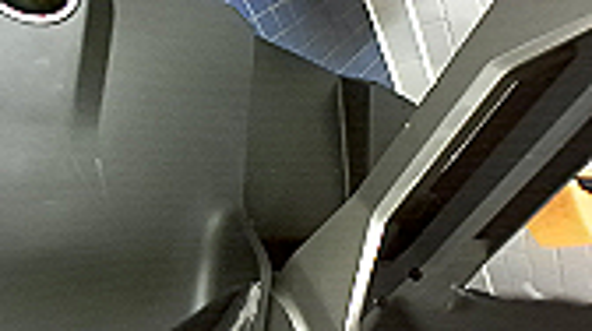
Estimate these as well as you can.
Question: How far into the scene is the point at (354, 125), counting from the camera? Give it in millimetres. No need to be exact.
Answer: 432 millimetres.

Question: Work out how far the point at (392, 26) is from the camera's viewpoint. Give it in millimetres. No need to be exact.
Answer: 859 millimetres.

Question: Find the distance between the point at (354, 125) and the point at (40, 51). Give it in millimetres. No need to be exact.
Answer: 339 millimetres.

